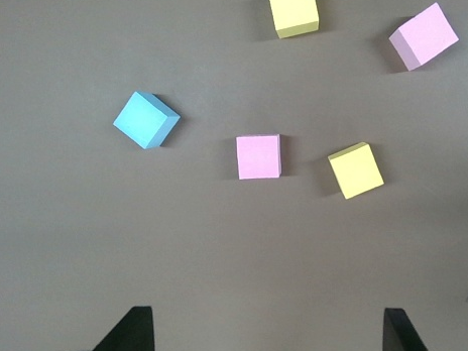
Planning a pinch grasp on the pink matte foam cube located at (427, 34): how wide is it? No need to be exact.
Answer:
8 cm
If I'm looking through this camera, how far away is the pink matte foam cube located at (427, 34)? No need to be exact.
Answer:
53 cm
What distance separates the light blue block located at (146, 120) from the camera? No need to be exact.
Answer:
57 cm
